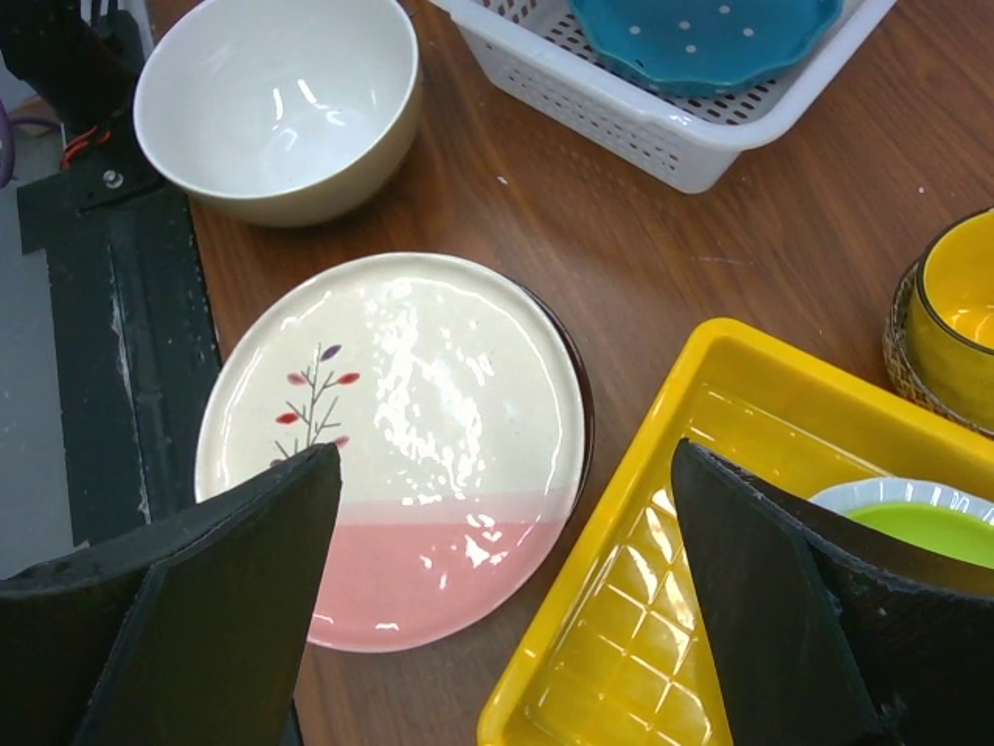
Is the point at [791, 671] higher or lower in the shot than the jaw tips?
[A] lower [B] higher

[A] lower

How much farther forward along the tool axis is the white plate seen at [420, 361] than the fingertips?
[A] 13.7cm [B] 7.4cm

[A] 13.7cm

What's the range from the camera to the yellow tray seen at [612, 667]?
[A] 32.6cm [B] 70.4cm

[A] 32.6cm

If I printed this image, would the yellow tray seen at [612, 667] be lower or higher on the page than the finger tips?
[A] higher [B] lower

[B] lower

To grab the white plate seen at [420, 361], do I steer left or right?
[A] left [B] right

[A] left

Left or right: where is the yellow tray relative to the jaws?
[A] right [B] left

[A] right

